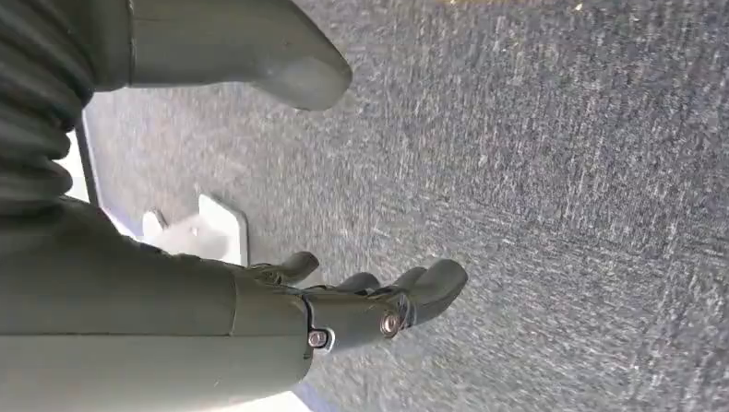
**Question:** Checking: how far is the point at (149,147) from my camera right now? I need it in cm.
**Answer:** 179.7 cm

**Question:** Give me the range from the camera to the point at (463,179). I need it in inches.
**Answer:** 26.8 in

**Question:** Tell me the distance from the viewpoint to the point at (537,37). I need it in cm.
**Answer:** 55.2 cm

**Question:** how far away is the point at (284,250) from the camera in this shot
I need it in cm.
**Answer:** 114.3 cm

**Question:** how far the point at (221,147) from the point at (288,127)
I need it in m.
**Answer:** 0.387 m

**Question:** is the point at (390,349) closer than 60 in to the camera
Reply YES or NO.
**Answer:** YES

